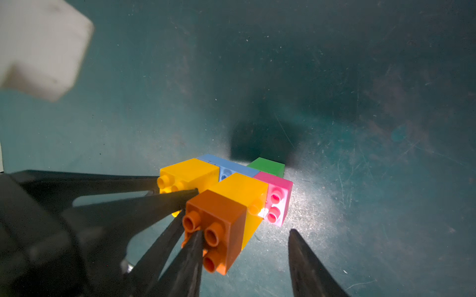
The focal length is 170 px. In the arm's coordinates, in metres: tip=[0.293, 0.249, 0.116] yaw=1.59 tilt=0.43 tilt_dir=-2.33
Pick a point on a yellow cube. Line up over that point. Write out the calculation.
Yellow cube: at (240, 188)
Spot straight below the gripper: (241, 241)
Error right in the picture ≈ -0.009 m
Error up in the picture ≈ 0.019 m
Picture right, in the arm's axes = (cos(yaw), sin(yaw)) = (cos(1.59), sin(1.59)) = (-0.019, 1.000)
Picture up, in the arm's axes = (-sin(yaw), cos(yaw)) = (-1.000, -0.019)
Move = error right * picture right + error up * picture up = -0.009 * (-0.019, 1.000) + 0.019 * (-1.000, -0.019) = (-0.019, -0.009) m
Goal = tip + move = (0.293, 0.249) + (-0.019, -0.009) = (0.274, 0.240) m
Distance to move = sqrt((-0.019)^2 + (-0.009)^2) = 0.021 m
Lined up to begin with (within 0.02 m)? 0.021 >= 0.02, so no
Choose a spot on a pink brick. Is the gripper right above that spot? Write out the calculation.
Pink brick: at (280, 186)
Spot straight below the gripper: (241, 241)
Error right in the picture ≈ 0.017 m
Error up in the picture ≈ 0.018 m
Picture right, in the arm's axes = (cos(yaw), sin(yaw)) = (cos(1.59), sin(1.59)) = (-0.019, 1.000)
Picture up, in the arm's axes = (-sin(yaw), cos(yaw)) = (-1.000, -0.019)
Move = error right * picture right + error up * picture up = 0.017 * (-0.019, 1.000) + 0.018 * (-1.000, -0.019) = (-0.018, 0.017) m
Goal = tip + move = (0.293, 0.249) + (-0.018, 0.017) = (0.275, 0.266) m
Distance to move = sqrt((-0.018)^2 + 0.017^2) = 0.025 m
Lined up (within 0.02 m)? 0.025 >= 0.02, so no
